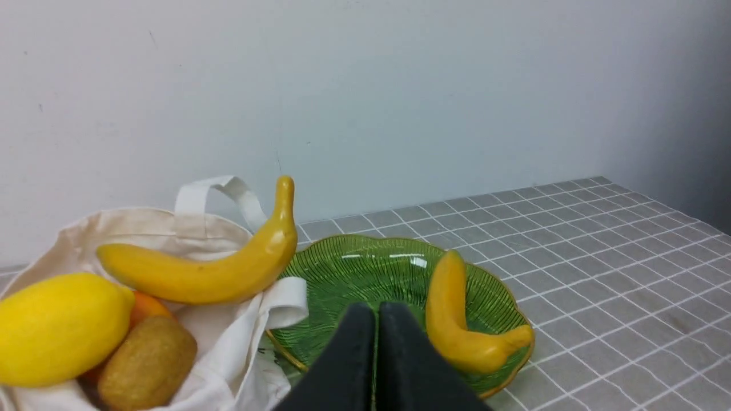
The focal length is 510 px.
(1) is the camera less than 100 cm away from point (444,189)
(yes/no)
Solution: Yes.
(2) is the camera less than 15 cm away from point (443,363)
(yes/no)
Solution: Yes.
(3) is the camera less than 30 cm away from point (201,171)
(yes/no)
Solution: No.
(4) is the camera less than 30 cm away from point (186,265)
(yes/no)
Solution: No.
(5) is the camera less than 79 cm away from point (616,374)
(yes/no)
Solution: Yes.
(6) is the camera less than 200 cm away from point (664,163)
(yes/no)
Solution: Yes.
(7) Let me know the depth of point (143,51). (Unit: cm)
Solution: 48.1 cm.
